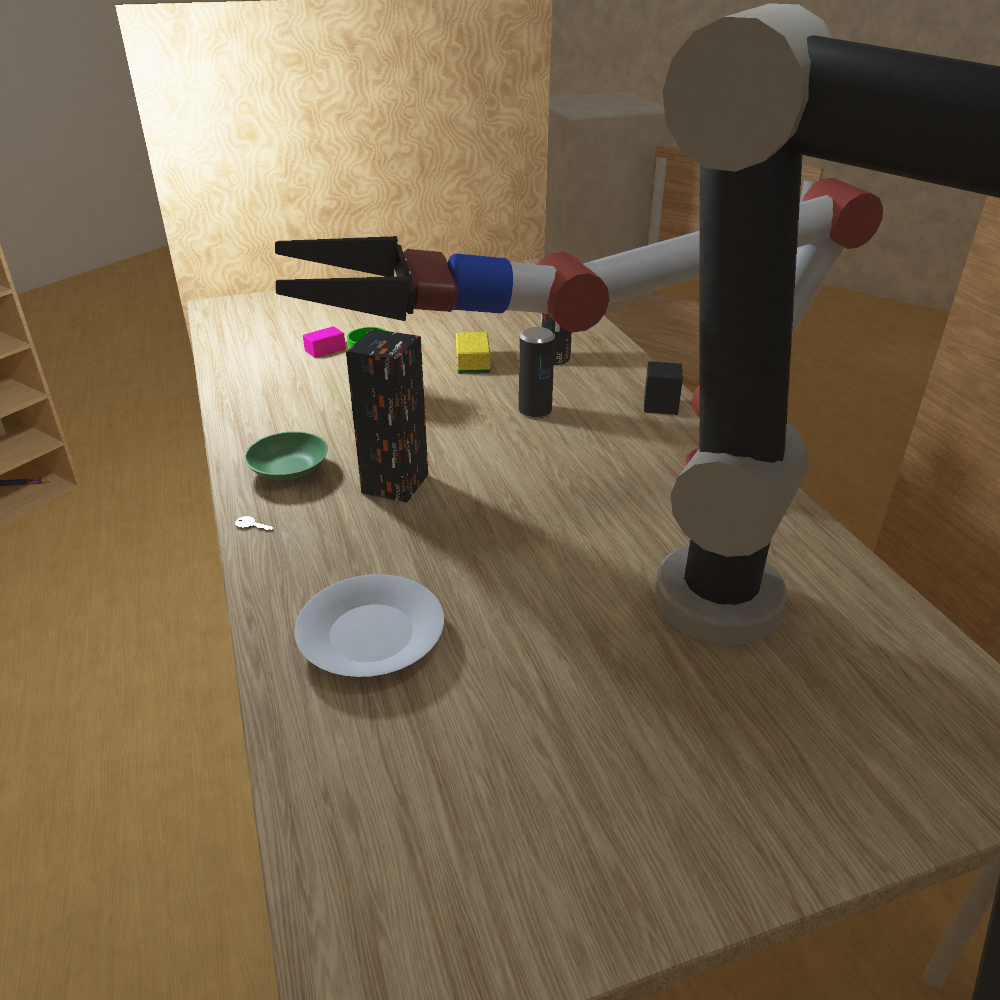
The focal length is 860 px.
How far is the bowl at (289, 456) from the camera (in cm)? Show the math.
Physical size ≈ 11.2 cm
Opposite edges: (244, 456), (325, 456)
Size in pixels = 325 - 244 = 81 px
Depth = focal length × physical size / size in pixels = 860 × 11.2 / 81 = 118.9 cm
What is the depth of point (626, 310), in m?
2.290
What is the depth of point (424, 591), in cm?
98.0
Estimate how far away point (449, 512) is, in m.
1.138
